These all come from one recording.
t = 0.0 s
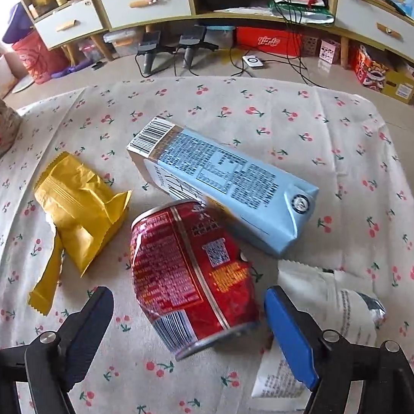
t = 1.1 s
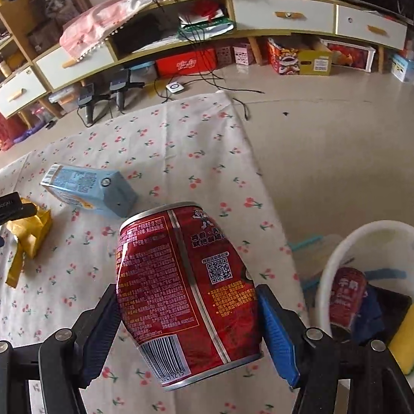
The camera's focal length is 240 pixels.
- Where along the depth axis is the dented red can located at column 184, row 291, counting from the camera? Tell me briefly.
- Estimated at 96 mm.
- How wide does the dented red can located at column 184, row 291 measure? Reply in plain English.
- The dented red can located at column 184, row 291: about 60 mm.
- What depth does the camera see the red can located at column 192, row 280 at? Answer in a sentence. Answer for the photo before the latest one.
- I'd estimate 119 mm.
